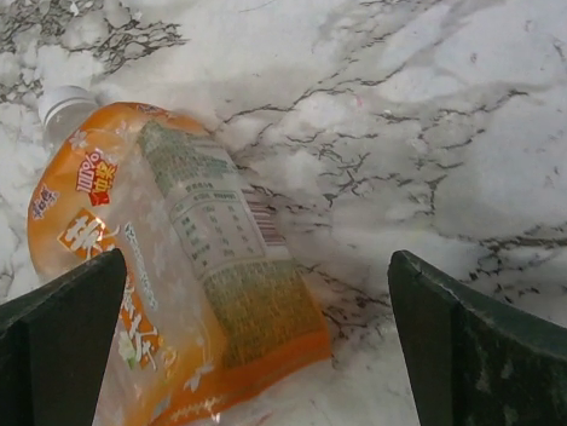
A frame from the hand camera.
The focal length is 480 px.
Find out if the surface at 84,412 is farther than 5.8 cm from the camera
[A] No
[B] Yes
[B]
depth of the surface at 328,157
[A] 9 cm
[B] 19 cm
[B]
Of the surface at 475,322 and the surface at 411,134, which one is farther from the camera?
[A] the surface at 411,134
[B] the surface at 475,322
[A]
